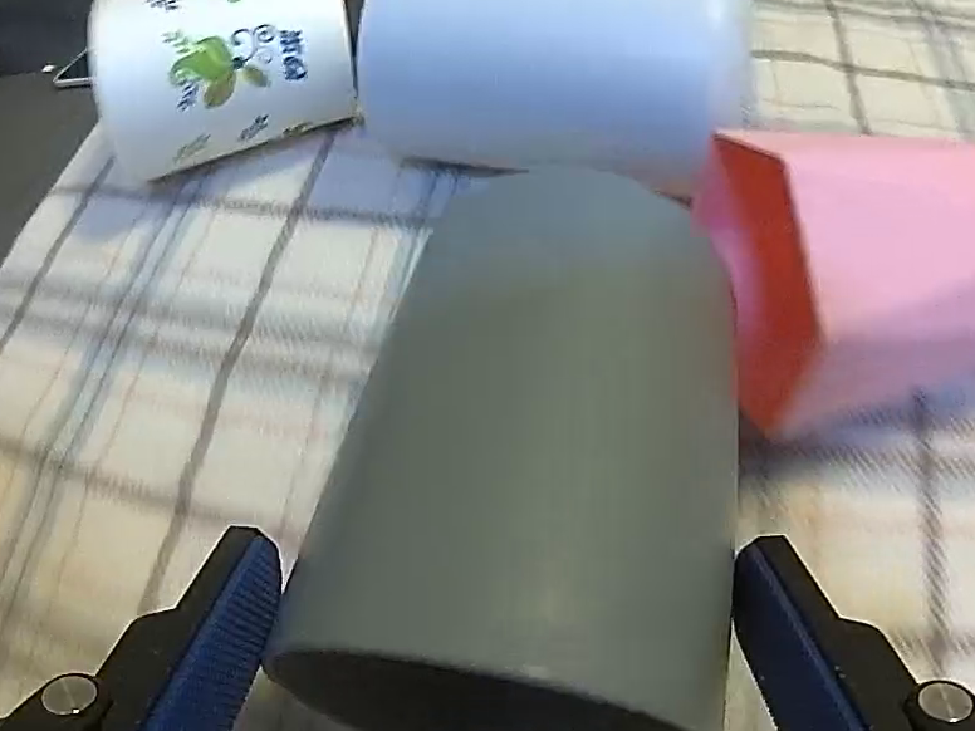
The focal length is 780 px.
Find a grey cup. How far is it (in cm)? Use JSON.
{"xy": [512, 579], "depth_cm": 9.0}
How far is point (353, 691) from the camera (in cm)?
11.1
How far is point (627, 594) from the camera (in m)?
0.092
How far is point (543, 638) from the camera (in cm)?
8.6
